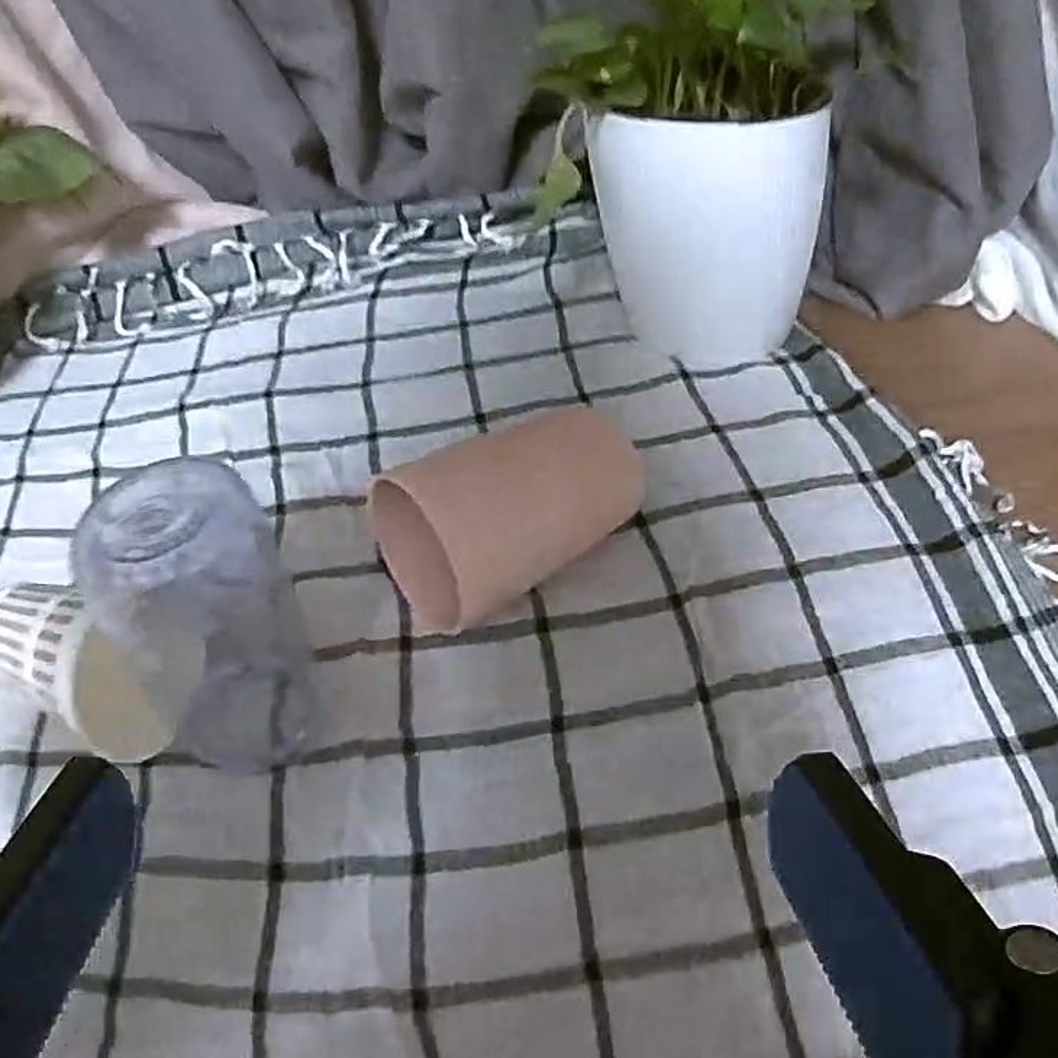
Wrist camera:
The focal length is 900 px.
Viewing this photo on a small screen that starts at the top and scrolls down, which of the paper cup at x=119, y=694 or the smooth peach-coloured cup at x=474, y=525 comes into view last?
the paper cup

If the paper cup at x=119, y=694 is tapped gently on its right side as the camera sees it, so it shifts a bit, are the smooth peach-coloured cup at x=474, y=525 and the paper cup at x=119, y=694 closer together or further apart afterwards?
further apart

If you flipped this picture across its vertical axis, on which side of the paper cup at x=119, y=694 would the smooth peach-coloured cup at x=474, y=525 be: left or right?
left

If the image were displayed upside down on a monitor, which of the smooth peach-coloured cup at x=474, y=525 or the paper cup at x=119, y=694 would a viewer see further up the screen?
the paper cup

